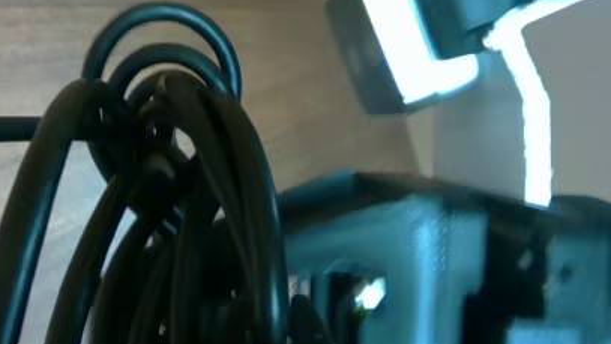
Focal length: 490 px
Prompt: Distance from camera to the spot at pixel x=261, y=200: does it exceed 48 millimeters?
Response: yes

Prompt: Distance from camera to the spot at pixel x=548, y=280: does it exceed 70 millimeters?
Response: yes

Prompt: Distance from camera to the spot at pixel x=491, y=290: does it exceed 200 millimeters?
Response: no

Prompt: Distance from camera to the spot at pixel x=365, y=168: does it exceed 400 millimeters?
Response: yes

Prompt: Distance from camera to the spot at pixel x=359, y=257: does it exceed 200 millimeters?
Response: no

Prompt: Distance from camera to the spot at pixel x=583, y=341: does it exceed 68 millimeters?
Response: yes

